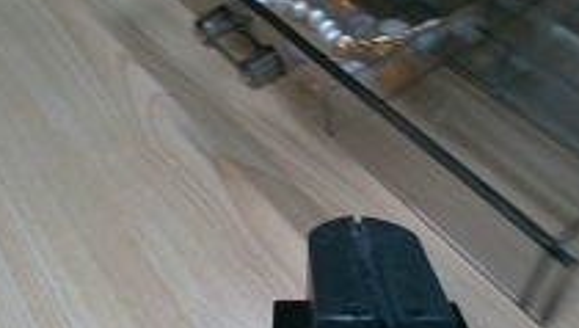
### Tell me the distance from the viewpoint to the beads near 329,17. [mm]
202 millimeters

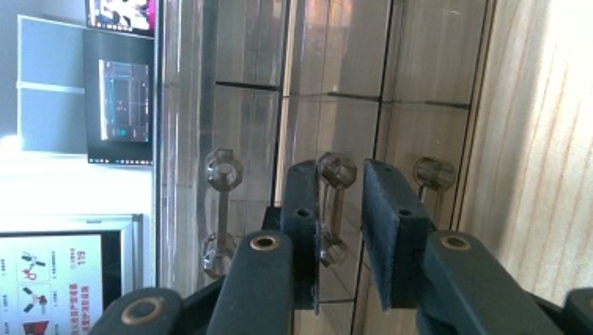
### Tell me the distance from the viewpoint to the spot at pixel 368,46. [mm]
104 millimeters

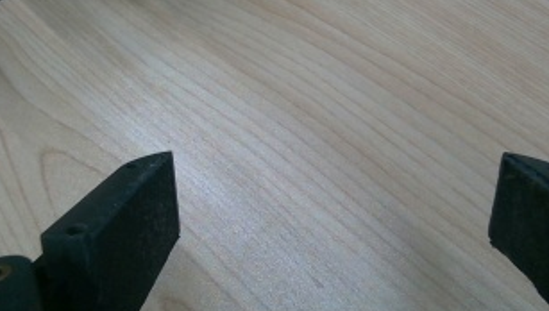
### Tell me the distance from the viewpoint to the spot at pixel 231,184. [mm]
131 millimeters

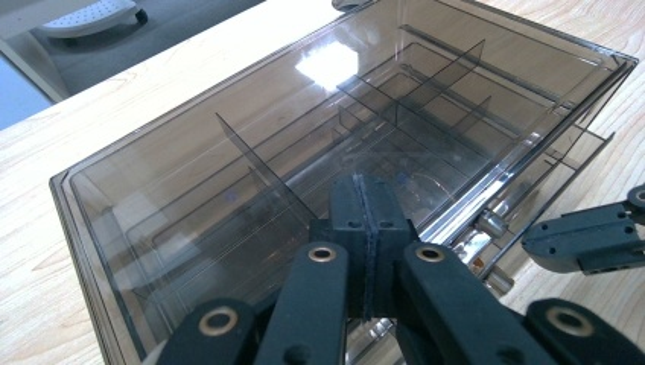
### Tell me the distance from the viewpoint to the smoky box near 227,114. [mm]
179 millimeters

